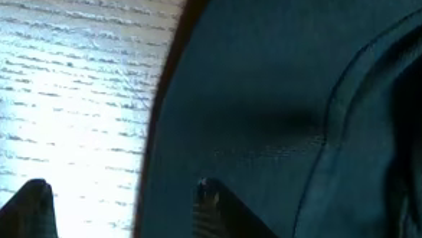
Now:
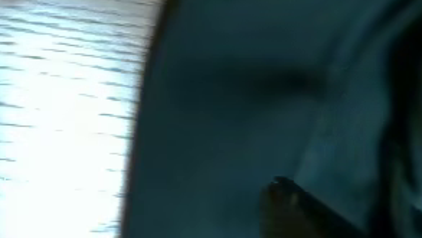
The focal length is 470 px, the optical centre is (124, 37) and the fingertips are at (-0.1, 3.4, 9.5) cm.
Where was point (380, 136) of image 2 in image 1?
[385, 174]
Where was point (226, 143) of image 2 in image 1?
[233, 179]
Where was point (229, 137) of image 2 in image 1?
[236, 173]
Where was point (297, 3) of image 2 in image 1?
[302, 46]
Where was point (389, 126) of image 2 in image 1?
[394, 164]
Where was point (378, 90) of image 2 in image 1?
[382, 129]
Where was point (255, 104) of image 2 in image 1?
[262, 141]
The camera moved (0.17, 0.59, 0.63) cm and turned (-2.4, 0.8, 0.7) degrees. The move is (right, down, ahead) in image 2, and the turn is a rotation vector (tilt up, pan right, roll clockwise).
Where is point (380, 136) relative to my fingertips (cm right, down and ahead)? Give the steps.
Match in image 1: (385, 174)
Lens distortion: small
Corrected for the turn = (385, 174) rotated by (2.4, -0.8, -0.7) degrees = (375, 149)
Disparity in y = 149 - 136 = 13 px
Pixels from centre = 149 - 37 = 112 px
Depth = (focal length * move down - pixels from centre * move ahead) / disparity = (470 * 0.59 - 112 * 0.63) / 13 = (277.3 - 70.56) / 13 = 206.74 / 13 = 15.9 cm
Right of the camera = (x - centre x) * depth / focal length = (380 - 124) * 15.9 / 470 = 8.7 cm
Down from the camera = (y - centre y) * depth / focal length = (136 - 37) * 15.9 / 470 = 3.3 cm
Offset = (right, down, depth) - fingertips = (8.7, 3.3, 15.9) - (-0.1, 3.4, 9.5) = (8.8, -0.1, 6.4) cm
Would closing now pinch that exact spot? no
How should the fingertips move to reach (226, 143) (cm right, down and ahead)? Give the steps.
Match in image 1: (233, 179)
Lens distortion: small
Corrected for the turn = (233, 179) rotated by (2.4, -0.8, -0.7) degrees = (226, 156)
Disparity in y = 156 - 143 = 13 px
Pixels from centre = 156 - 37 = 119 px
Depth = (focal length * move down - pixels from centre * move ahead) / disparity = (470 * 0.59 - 119 * 0.63) / 13 = (277.3 - 74.97) / 13 = 202.33 / 13 = 15.6 cm
Right of the camera = (x - centre x) * depth / focal length = (226 - 124) * 15.6 / 470 = 3.4 cm
Down from the camera = (y - centre y) * depth / focal length = (143 - 37) * 15.6 / 470 = 3.5 cm
Offset = (right, down, depth) - fingertips = (3.4, 3.5, 15.6) - (-0.1, 3.4, 9.5) = (3.5, 0.1, 6.1) cm
Would closing now pinch that exact spot? no
